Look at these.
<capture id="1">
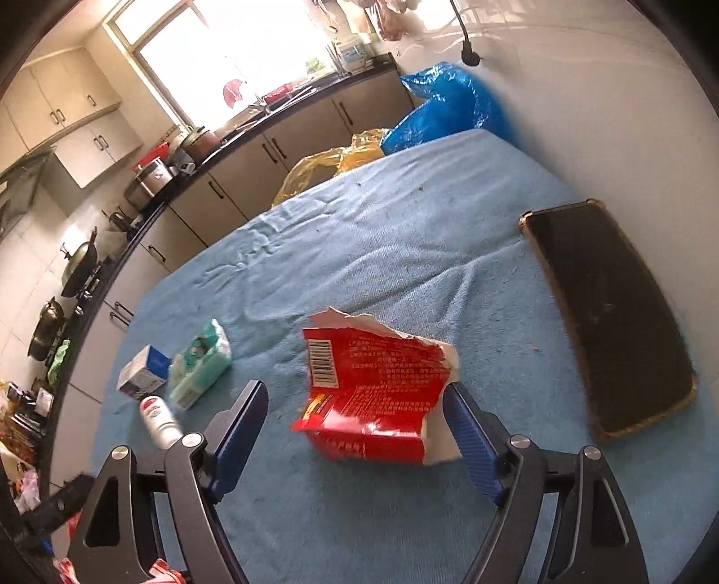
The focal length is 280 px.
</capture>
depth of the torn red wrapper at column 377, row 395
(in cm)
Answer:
13.8 cm.
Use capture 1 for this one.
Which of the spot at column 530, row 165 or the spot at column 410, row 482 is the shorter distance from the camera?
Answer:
The spot at column 410, row 482.
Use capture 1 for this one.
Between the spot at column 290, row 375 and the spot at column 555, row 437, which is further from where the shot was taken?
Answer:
The spot at column 290, row 375.
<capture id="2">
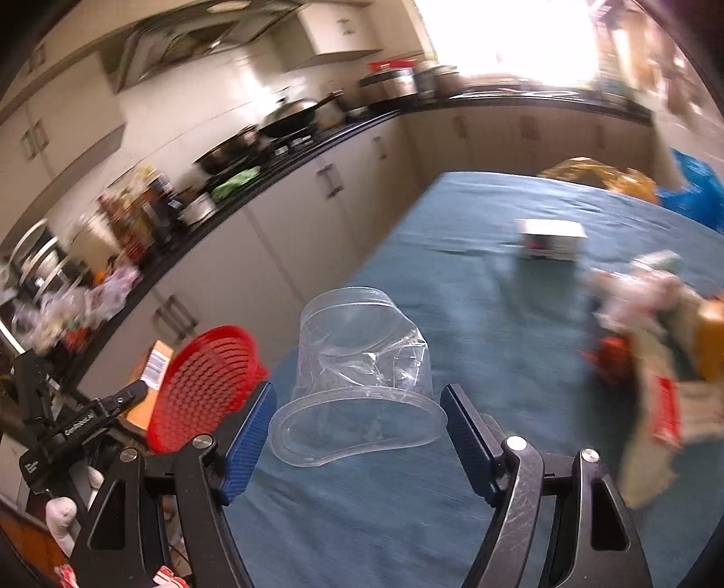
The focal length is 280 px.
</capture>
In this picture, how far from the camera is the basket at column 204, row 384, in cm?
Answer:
39.4 cm.
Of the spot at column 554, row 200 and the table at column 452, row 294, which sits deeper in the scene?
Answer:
The spot at column 554, row 200.
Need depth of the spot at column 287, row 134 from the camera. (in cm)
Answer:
109.1 cm.
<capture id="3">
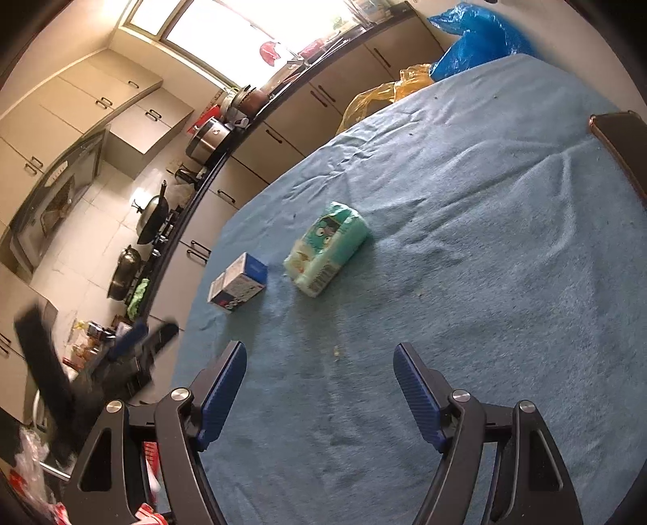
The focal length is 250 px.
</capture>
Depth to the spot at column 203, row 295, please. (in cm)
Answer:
42.8 cm.
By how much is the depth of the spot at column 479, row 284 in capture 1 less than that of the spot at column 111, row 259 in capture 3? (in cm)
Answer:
98.3 cm.
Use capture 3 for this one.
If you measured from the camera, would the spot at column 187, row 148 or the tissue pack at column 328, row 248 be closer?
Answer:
The tissue pack at column 328, row 248.
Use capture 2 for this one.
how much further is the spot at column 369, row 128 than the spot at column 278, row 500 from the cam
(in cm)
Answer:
95.8 cm.
